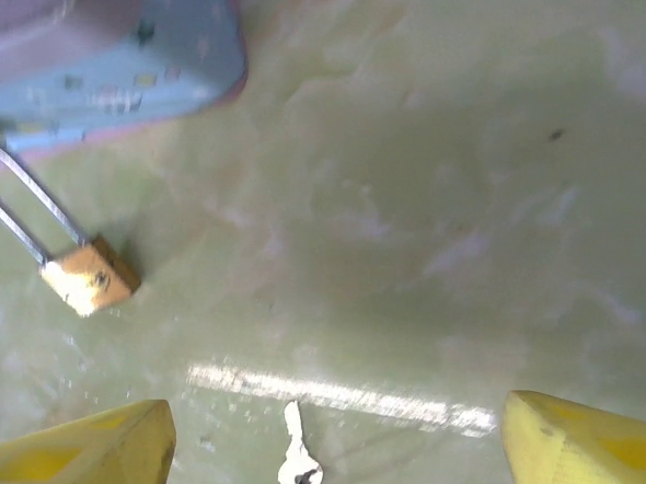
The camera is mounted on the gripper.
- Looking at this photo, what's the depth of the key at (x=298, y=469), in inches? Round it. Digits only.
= 6
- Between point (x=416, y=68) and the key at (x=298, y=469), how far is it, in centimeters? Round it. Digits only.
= 15
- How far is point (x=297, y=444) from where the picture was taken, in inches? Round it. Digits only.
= 6
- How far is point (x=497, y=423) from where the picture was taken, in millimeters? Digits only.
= 137
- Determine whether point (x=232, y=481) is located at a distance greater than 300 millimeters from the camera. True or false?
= False.
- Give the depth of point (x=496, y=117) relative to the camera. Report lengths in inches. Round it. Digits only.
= 5
